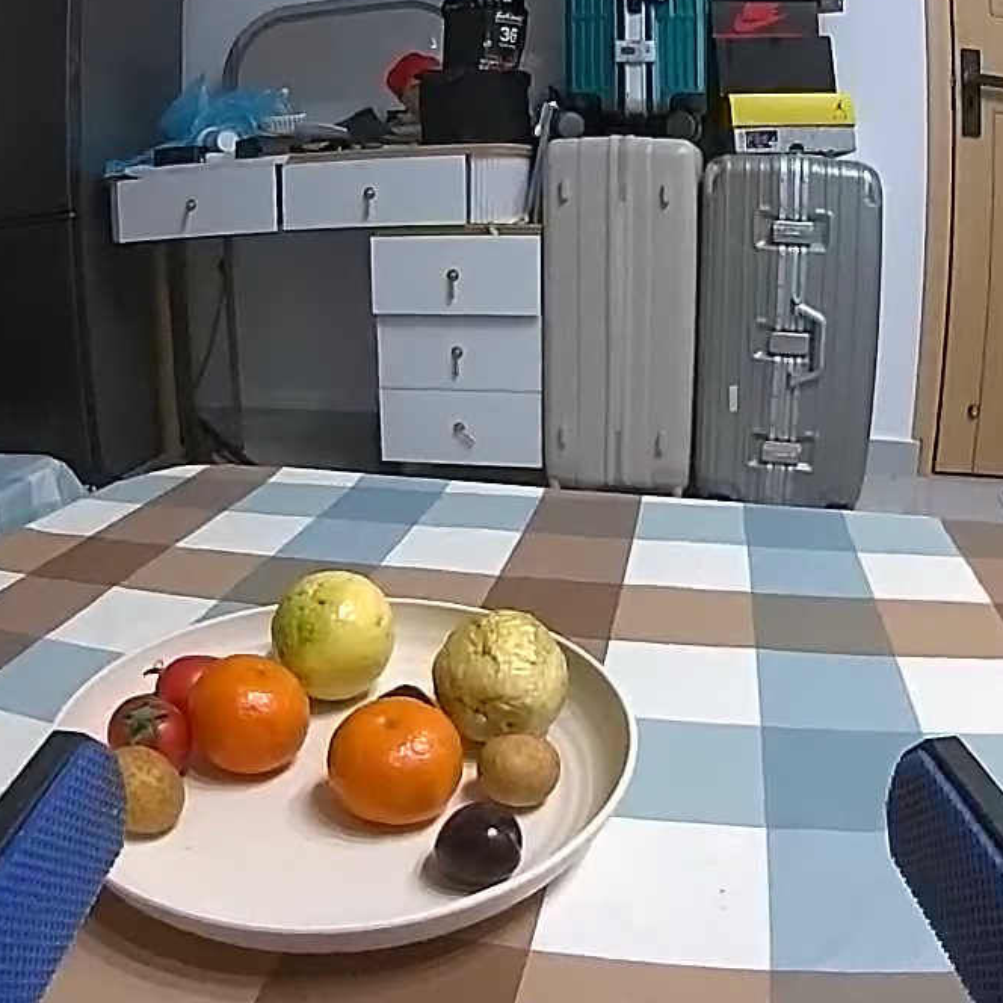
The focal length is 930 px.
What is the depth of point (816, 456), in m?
1.714
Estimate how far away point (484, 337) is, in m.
1.810
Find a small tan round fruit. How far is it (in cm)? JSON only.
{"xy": [518, 765], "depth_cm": 27.6}
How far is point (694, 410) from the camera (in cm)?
177.4
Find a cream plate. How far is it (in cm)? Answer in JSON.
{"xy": [266, 860], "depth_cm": 25.8}
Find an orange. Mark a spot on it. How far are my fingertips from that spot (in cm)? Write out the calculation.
Where the fingertips would meet: at (514, 746), depth ≈ 12.9 cm
Orange: at (391, 751), depth ≈ 26.7 cm
Forward = object depth − fingertip depth = 26.7 − 12.9 = 13.8 cm
Right of the fingertips ≈ -3.5 cm
Down from the fingertips ≈ 4.1 cm
Total distance = √(forward² + right² + down²) = √(13.8² + (-3.5)² + 4.1²) = 14.8 cm
